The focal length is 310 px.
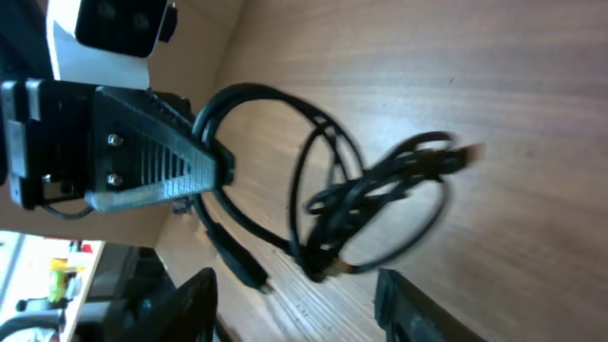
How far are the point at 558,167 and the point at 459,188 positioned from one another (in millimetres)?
88

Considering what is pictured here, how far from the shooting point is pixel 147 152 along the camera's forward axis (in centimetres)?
14.7

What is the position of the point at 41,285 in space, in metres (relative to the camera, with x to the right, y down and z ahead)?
(-1.549, 0.688, 1.820)

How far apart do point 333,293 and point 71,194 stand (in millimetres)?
345

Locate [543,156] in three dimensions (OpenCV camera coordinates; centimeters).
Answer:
(23.2, -1.3, 29.1)

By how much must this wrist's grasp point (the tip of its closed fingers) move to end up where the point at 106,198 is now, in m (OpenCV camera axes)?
(-0.101, -0.020, 0.064)

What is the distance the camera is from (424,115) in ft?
1.285

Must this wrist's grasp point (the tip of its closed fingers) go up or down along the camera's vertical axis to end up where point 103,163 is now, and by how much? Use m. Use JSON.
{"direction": "up", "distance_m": 0.038}

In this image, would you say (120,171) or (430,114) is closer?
(120,171)

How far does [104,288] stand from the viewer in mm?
2143

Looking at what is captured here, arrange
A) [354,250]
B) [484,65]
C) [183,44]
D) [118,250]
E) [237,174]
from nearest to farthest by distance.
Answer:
[484,65] → [354,250] → [237,174] → [183,44] → [118,250]

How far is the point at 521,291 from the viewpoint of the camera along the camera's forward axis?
0.279 metres

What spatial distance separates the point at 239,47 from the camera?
82.4cm

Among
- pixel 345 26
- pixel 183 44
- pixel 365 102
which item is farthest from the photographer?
pixel 183 44

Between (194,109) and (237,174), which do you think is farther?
(194,109)

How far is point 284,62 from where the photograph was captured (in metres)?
0.650

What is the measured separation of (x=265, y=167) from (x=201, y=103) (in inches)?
15.70

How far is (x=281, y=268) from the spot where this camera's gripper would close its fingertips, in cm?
43.2

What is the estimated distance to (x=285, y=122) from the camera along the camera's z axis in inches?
23.56

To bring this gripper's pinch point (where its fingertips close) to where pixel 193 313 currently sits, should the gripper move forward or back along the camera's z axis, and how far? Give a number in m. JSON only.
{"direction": "back", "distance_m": 0.021}

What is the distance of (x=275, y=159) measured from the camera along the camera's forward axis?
0.589m

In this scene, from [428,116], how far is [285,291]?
0.335m

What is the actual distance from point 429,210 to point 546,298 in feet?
0.423

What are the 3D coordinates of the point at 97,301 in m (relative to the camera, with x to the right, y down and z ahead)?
(-1.397, 0.902, 2.092)

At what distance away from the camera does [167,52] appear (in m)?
0.790

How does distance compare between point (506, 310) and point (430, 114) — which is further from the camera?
point (430, 114)

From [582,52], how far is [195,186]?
0.369 m
